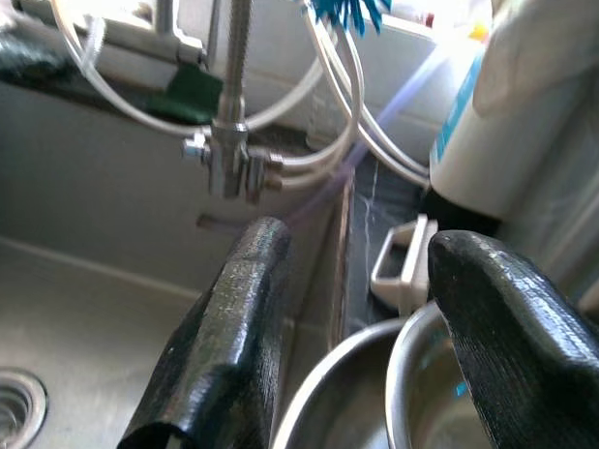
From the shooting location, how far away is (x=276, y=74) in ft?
1.288

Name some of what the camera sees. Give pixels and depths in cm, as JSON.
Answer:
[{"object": "white handle", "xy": [405, 269], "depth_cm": 23.4}]

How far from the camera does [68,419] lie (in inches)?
14.96

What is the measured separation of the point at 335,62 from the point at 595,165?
7.73 inches

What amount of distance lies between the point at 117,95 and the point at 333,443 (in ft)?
1.207

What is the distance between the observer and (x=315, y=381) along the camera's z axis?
0.511ft

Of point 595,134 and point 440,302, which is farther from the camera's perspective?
point 595,134

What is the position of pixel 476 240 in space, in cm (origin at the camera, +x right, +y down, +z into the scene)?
(3.8, 0.3, 8.4)

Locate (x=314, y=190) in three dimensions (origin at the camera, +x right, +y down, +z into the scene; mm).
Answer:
(15, -34, 380)

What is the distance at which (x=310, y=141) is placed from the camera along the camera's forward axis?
1.322 ft

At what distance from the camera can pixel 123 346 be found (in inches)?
17.56

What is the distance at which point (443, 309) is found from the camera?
92 mm

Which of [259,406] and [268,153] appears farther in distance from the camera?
[268,153]

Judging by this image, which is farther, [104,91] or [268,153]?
[104,91]

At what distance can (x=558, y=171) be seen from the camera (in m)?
0.228

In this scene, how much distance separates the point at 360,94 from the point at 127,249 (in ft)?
1.158

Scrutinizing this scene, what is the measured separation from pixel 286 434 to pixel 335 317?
0.096m

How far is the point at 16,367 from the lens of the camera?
0.407m
